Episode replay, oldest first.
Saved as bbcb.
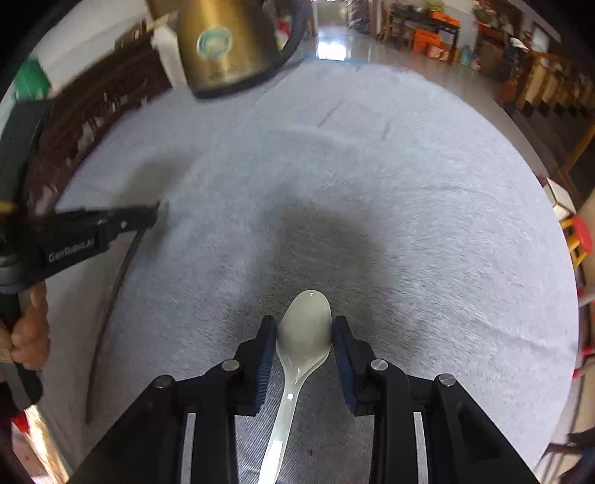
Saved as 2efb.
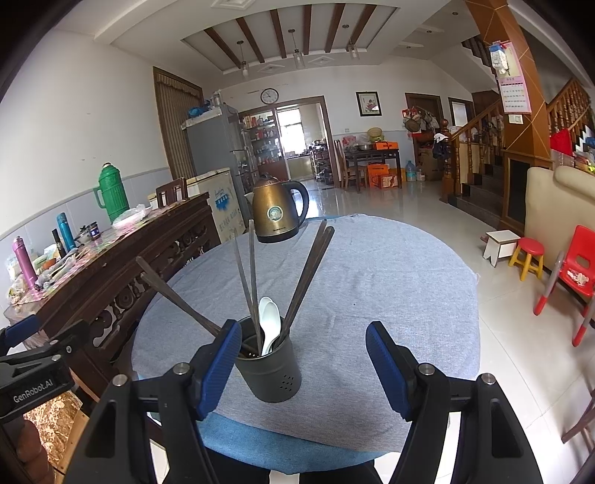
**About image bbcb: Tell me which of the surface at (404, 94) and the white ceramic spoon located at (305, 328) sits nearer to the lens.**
white ceramic spoon located at (305, 328)

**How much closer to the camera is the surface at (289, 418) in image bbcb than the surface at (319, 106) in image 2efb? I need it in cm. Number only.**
374.9

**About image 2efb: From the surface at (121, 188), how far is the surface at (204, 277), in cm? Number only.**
72.0

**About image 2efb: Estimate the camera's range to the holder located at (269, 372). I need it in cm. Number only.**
23.1

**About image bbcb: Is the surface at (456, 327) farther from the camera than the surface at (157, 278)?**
no

